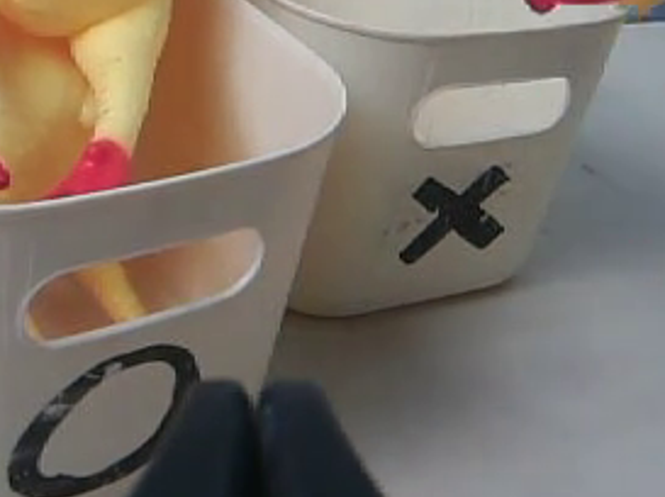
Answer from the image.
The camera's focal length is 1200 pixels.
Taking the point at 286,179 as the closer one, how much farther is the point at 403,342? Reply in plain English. 7.0 in behind.
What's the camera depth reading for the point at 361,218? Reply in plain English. Depth: 19.1 in.
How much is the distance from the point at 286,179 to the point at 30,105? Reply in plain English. Estimated: 4.1 in.
